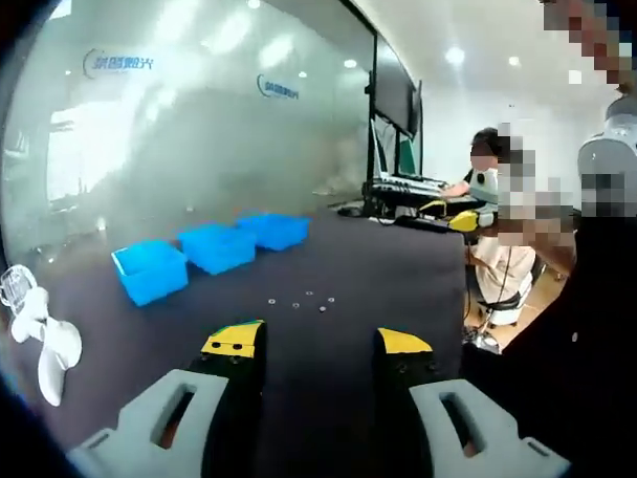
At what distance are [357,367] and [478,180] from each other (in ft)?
1.246

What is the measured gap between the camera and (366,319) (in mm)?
271

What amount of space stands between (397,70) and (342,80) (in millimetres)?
436

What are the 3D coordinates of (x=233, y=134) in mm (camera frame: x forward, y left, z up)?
(654, 292, 350)

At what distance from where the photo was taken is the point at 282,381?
0.579 ft

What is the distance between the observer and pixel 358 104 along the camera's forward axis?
131.0cm

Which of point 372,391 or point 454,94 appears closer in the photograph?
point 372,391

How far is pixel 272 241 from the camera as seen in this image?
497 mm

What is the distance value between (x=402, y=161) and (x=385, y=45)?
36.03 inches

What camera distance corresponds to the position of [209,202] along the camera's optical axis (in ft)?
2.127

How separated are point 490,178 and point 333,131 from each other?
100.0 centimetres

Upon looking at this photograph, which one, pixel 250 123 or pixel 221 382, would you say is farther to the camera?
pixel 250 123

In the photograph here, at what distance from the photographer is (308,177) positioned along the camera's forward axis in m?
1.043

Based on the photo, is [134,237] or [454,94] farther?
[454,94]

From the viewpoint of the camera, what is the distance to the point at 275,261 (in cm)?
44.5

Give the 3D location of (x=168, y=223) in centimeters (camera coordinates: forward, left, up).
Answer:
(54.2, 44.1, 4.1)

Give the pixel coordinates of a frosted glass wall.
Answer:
(192, 126)

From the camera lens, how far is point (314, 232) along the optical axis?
2.140 feet
